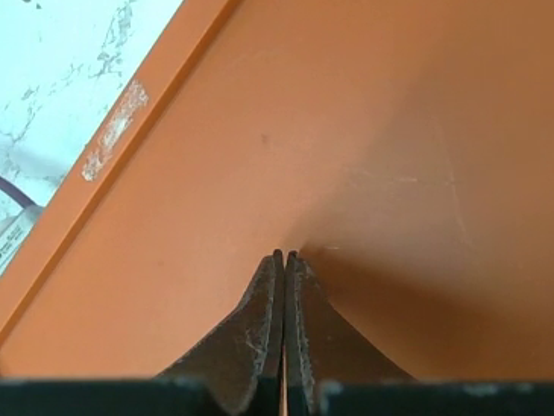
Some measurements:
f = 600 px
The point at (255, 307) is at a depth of 4.3 inches.
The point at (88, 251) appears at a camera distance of 7.3 inches.
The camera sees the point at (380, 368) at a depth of 3.3 inches.
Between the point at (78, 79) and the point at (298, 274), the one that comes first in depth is the point at (298, 274).
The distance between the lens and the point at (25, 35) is 16.4 inches.
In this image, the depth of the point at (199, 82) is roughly 6.6 inches.
